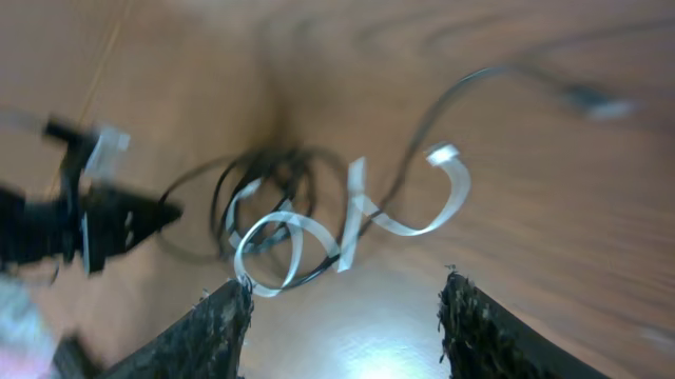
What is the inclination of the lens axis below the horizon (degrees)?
57

